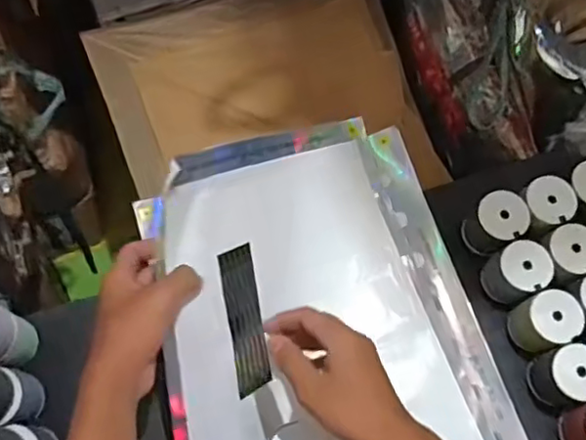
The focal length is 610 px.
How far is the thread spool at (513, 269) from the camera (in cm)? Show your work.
Endpoints: (482, 289), (550, 254)
Physical size ≈ 8.3 cm
Size in the image = √((550 - 482)² + (289 - 254)²) = 76 px
Depth = focal length · physical size / size in the image = 610 · 8.3 / 76 = 66.6 cm
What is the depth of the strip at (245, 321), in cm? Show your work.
Endpoints: (234, 248), (256, 391)
Physical size ≈ 14.3 cm
Size in the image = √((256 - 234)² + (391 - 248)²) = 145 px
Depth = focal length · physical size / size in the image = 610 · 14.3 / 145 = 60.2 cm
